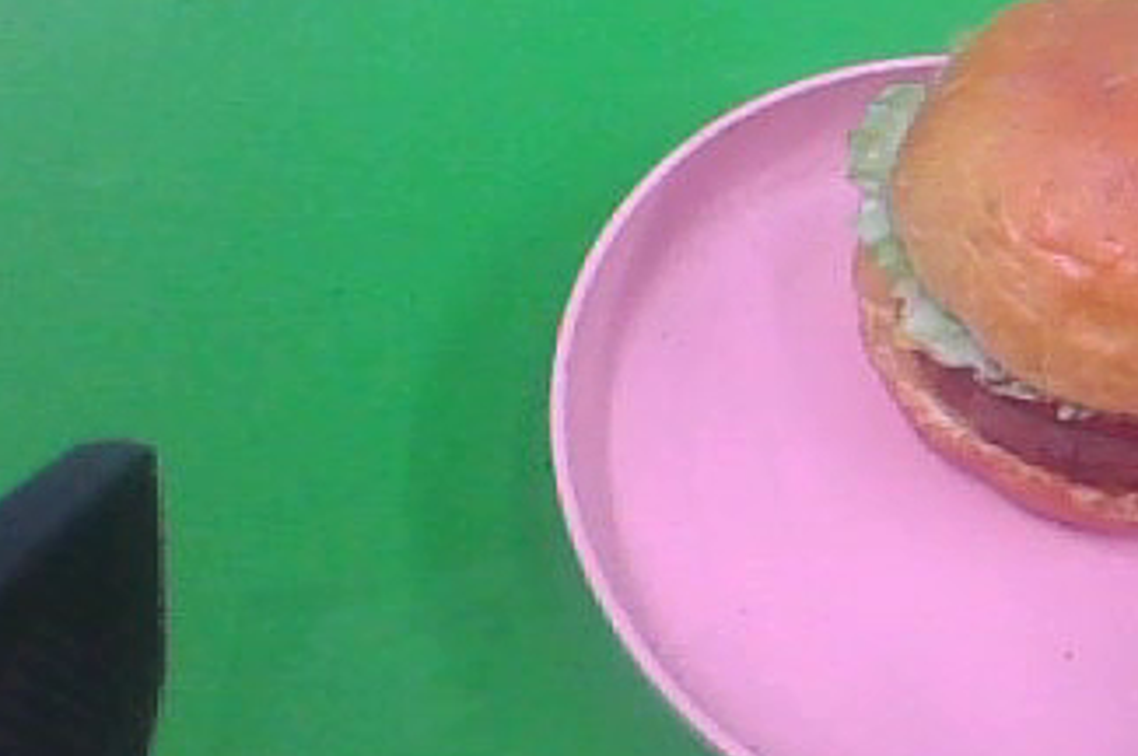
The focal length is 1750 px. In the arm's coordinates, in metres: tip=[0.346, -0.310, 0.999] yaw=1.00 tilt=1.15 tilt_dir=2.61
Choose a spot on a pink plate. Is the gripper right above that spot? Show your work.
Pink plate: at (726, 505)
Where the gripper would land: below the picture
Error right in the picture ≈ -0.004 m
Error up in the picture ≈ 0.154 m
Picture right, in the arm's axes = (cos(yaw), sin(yaw)) = (cos(1.00), sin(1.00)) = (0.540, 0.841)
Picture up, in the arm's axes = (-sin(yaw), cos(yaw)) = (-0.841, 0.540)
Move = error right × picture right + error up × picture up = -0.004 × (0.540, 0.841) + 0.154 × (-0.841, 0.540) = (-0.132, 0.080) m
Target = tip + move = (0.346, -0.310) + (-0.132, 0.080) = (0.214, -0.230) m
Length of the move = √((-0.132)² + 0.080²) = 0.154 m
Lined up (within 0.02 m)? 0.154 ≥ 0.02, so no
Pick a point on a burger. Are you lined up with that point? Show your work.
Burger: at (1129, 239)
Where the gripper would land: below the picture
Error right in the picture ≈ 0.076 m
Error up in the picture ≈ 0.153 m
Picture right, in the arm's axes = (cos(yaw), sin(yaw)) = (cos(1.00), sin(1.00)) = (0.540, 0.841)
Picture up, in the arm's axes = (-sin(yaw), cos(yaw)) = (-0.841, 0.540)
Move = error right × picture right + error up × picture up = 0.076 × (0.540, 0.841) + 0.153 × (-0.841, 0.540) = (-0.088, 0.147) m
Target = tip + move = (0.346, -0.310) + (-0.088, 0.147) = (0.258, -0.163) m
Length of the move = √((-0.088)² + 0.147²) = 0.171 m
Lined up (within 0.02 m)? 0.171 ≥ 0.02, so no
